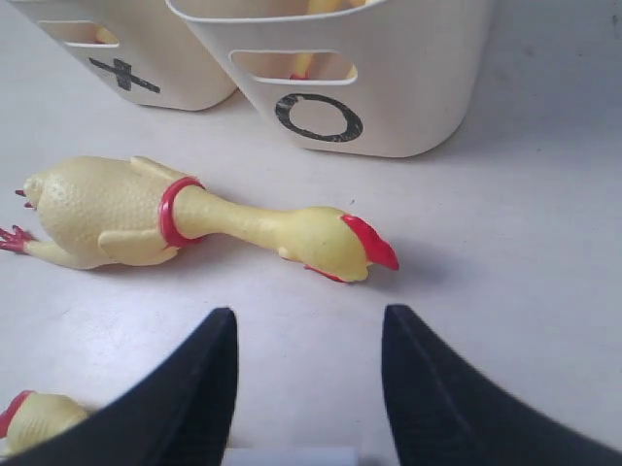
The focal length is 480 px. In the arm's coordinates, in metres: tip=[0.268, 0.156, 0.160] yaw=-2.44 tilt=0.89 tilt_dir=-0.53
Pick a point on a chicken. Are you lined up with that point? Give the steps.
Chicken: pixel (109, 211)
Going straight down, the gripper lands at: (422, 403)
Gap right in the image ~ -0.199 m
Gap up in the image ~ 0.127 m
Image right, in the arm's axes = (cos(yaw), sin(yaw)) = (cos(-2.44), sin(-2.44)) = (-0.764, -0.645)
Image up, in the arm's axes = (-sin(yaw), cos(yaw)) = (0.645, -0.764)
Move = gap right * image right + gap up * image up = -0.199 * (-0.764, -0.645) + 0.127 * (0.645, -0.764) = (0.234, 0.031) m
Target = tip + move = (0.268, 0.156) + (0.234, 0.031) = (0.502, 0.187) m
Length of the move = sqrt(0.234**2 + 0.031**2) = 0.236 m
Lined up (within 0.02 m)? 0.236 >= 0.02, so no
